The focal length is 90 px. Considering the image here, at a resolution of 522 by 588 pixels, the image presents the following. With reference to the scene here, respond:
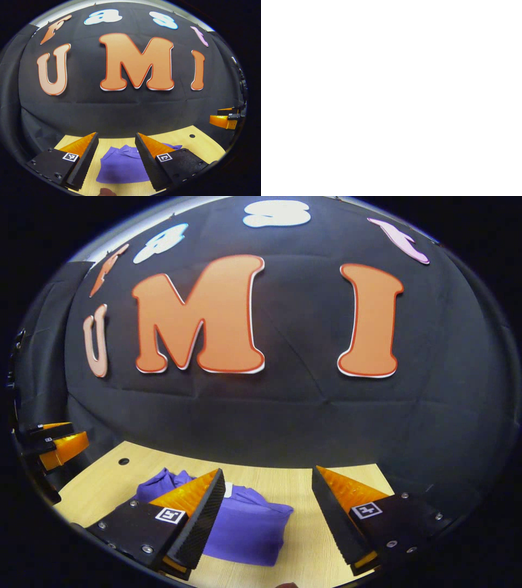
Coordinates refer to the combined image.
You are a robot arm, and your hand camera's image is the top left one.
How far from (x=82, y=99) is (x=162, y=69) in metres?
0.466

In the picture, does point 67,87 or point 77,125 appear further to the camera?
point 77,125

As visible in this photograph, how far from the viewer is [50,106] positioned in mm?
397

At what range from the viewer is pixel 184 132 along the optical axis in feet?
1.812

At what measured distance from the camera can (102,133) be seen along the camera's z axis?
1.722 feet

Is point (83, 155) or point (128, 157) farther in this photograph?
point (128, 157)

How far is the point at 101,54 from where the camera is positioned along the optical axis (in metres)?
0.367

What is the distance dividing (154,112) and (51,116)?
28.18 inches

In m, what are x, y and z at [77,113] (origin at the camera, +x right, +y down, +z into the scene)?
(-0.314, 0.106, 0.447)

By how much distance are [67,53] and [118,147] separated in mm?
692

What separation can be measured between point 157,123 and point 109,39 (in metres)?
0.648

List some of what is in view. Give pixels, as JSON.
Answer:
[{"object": "purple garment", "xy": [121, 169]}, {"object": "light wooden table", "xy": [203, 145]}]

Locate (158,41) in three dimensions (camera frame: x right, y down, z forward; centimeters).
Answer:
(15.8, -33.0, 34.7)

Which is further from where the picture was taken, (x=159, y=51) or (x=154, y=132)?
(x=154, y=132)

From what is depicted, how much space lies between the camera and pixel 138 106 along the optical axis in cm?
48.8

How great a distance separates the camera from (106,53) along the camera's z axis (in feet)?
1.191

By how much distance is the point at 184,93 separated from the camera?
45.3 centimetres

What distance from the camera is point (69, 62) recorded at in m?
0.344
